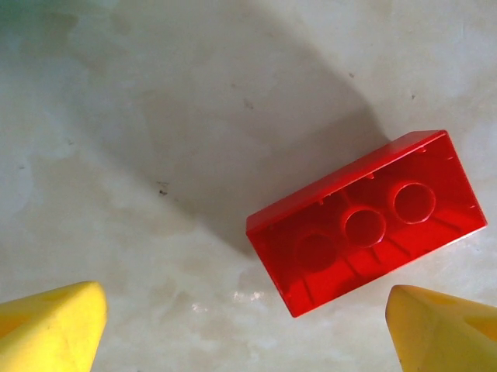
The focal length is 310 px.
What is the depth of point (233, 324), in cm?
11.8
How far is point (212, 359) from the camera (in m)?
0.121
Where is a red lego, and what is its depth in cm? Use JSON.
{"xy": [365, 225], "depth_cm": 9.2}
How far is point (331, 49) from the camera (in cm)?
10.3
